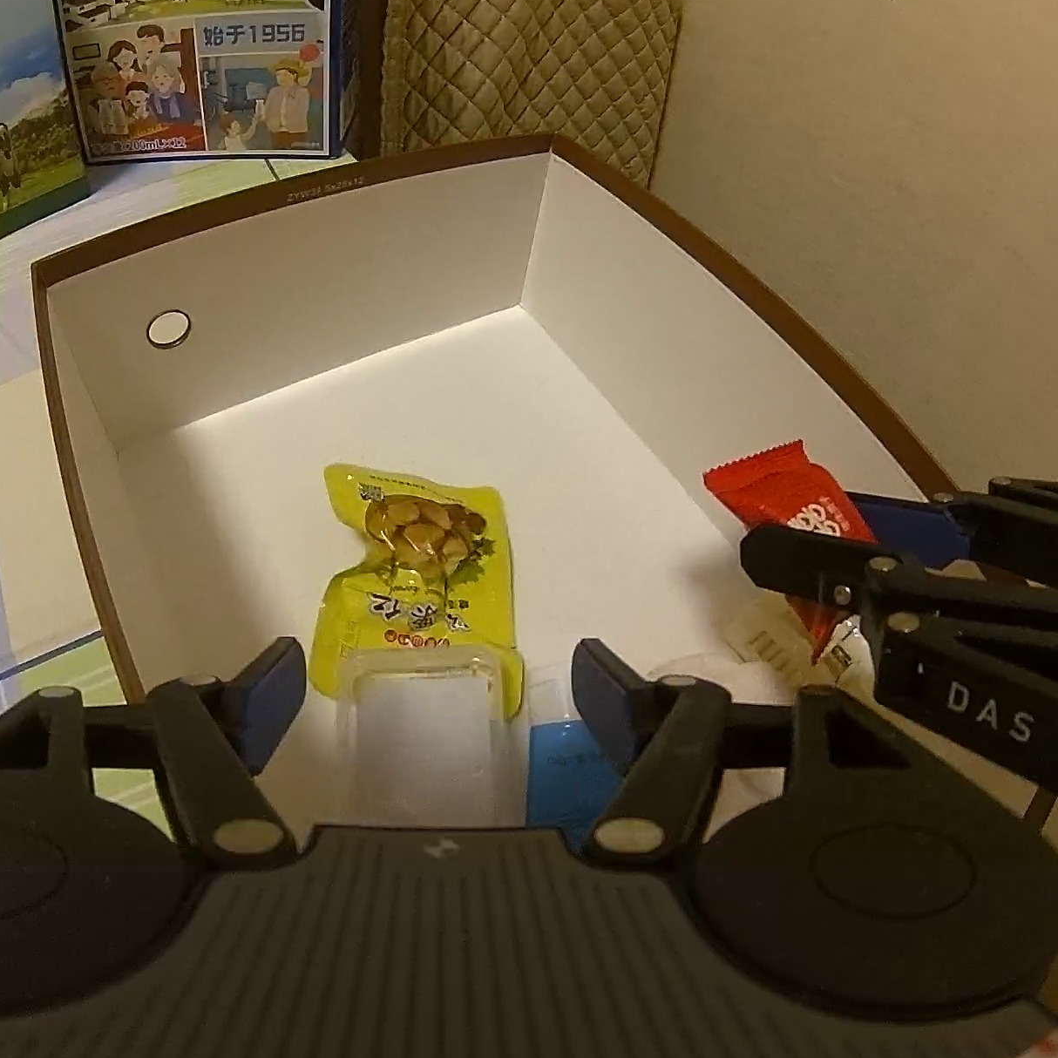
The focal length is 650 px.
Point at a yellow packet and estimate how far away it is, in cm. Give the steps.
Position in the image: (431, 581)
Edge pixels: (329, 583), (511, 597)
Size in the image = sqrt((511 - 329)^2 + (597 - 583)^2) = 183 px
Physical size: about 7.2 cm
Depth = focal length * physical size / size in the image = 650 * 7.2 / 183 = 25.6 cm
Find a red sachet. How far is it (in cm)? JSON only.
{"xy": [775, 486], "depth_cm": 17.3}
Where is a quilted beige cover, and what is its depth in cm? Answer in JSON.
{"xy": [504, 34], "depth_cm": 51.5}
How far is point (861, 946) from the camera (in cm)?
3.7
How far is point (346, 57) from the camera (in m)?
0.399
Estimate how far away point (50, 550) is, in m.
0.261
